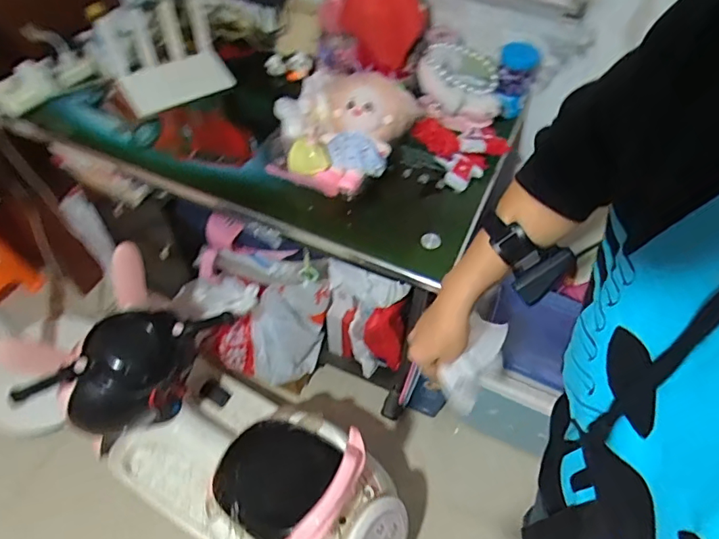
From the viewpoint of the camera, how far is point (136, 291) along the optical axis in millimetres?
970

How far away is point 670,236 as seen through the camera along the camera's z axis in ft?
0.795

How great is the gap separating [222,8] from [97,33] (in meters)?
0.290

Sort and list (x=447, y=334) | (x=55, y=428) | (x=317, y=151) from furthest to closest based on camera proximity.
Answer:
(x=55, y=428)
(x=317, y=151)
(x=447, y=334)

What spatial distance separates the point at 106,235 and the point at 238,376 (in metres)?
0.564

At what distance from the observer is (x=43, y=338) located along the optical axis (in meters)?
1.361

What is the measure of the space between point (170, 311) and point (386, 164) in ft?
1.855

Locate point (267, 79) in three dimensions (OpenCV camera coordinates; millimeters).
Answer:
(-197, -404, 1056)

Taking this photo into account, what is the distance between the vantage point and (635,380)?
0.819 feet

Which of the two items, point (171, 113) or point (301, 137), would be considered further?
point (171, 113)

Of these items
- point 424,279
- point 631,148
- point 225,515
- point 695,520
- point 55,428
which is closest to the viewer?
point 695,520

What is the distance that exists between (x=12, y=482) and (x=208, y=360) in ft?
1.775

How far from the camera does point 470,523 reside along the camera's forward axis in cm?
119.3

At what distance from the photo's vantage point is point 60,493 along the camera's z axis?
1192 mm

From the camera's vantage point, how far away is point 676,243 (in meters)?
0.239

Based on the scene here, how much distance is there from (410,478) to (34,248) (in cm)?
114.9

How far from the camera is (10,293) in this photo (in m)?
1.426

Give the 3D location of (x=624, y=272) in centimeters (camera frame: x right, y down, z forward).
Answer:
(14.2, 0.2, 26.6)

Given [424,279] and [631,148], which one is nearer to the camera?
[631,148]

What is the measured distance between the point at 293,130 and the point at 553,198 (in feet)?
1.660

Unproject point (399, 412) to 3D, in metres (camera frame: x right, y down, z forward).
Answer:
(0.108, 0.383, 1.328)

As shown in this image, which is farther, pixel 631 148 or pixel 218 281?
pixel 218 281

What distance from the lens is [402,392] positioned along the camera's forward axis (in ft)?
4.150
